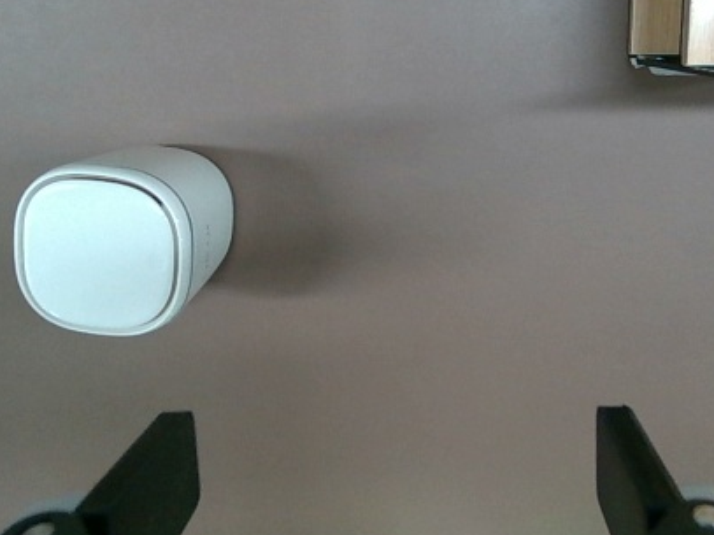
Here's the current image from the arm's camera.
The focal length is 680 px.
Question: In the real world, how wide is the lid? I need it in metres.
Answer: 0.119

